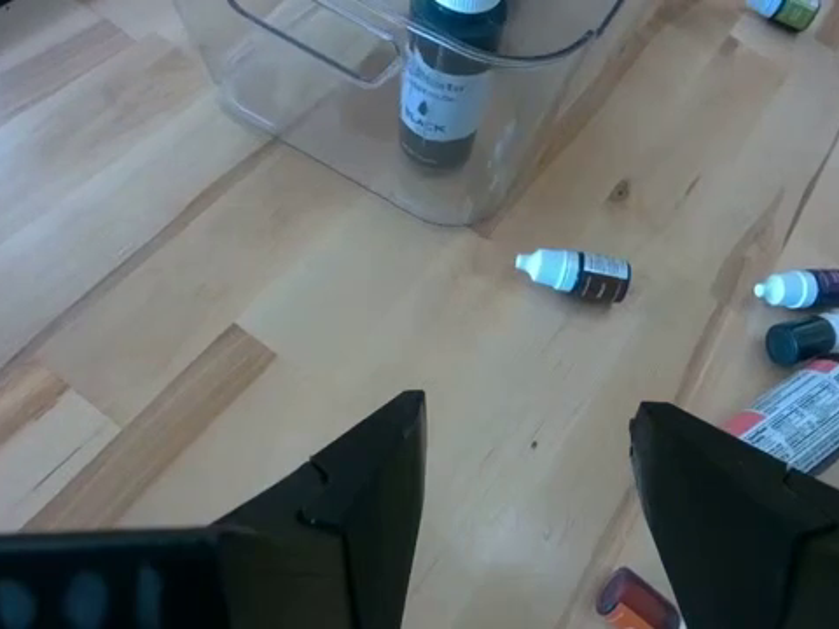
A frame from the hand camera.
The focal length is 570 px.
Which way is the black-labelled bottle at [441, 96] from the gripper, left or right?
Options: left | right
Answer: left
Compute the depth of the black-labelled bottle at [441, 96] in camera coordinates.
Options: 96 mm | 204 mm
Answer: 204 mm
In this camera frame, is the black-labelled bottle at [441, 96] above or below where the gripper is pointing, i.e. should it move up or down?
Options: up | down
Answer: up
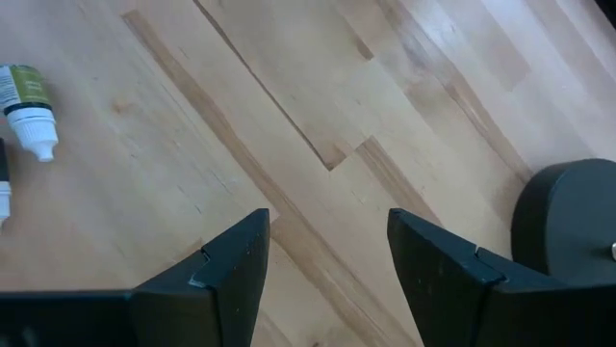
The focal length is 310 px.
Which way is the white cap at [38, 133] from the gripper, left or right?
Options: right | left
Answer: left
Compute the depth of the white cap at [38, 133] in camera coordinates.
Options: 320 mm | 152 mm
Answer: 152 mm
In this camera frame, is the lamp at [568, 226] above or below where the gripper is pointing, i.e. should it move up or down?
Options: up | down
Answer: down
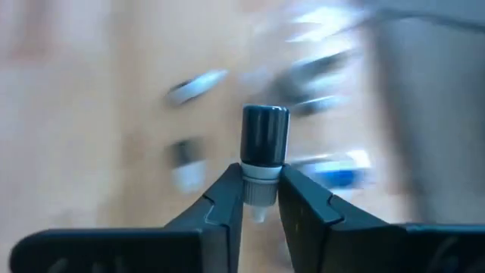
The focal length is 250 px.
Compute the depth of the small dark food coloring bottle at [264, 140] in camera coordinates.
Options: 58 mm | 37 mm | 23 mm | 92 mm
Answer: 92 mm
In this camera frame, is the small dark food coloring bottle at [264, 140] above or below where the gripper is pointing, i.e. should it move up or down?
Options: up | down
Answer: up
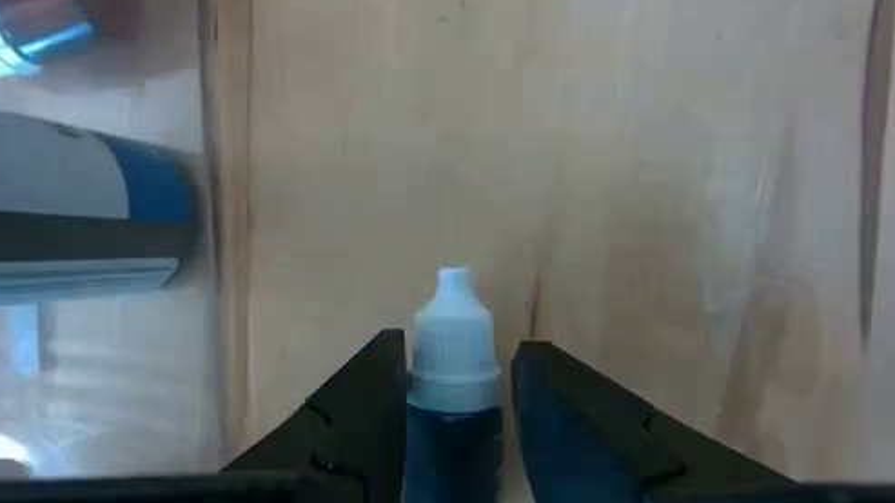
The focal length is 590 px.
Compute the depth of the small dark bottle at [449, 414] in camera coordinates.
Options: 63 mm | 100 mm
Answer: 100 mm
